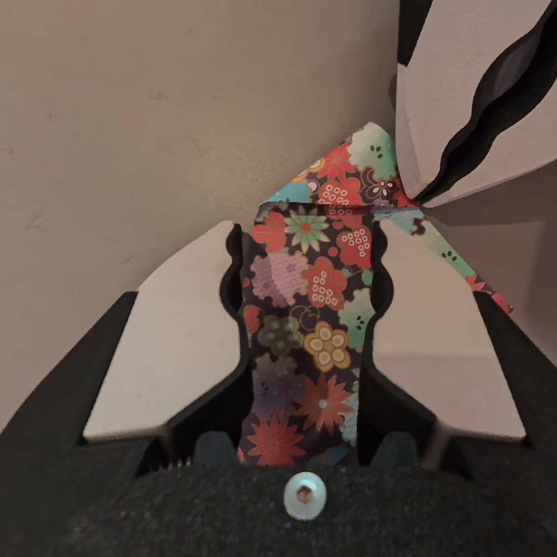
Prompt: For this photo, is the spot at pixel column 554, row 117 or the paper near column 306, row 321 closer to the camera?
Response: The spot at pixel column 554, row 117.

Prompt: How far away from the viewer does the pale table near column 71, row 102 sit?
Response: Roughly 16 centimetres.

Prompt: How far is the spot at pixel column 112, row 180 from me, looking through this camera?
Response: Roughly 16 centimetres.

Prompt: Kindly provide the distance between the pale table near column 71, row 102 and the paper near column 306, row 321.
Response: Roughly 14 centimetres.

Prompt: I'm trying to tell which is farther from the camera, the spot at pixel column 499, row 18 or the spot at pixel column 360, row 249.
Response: The spot at pixel column 360, row 249.

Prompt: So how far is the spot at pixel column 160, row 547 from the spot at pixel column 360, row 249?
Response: Roughly 12 centimetres.

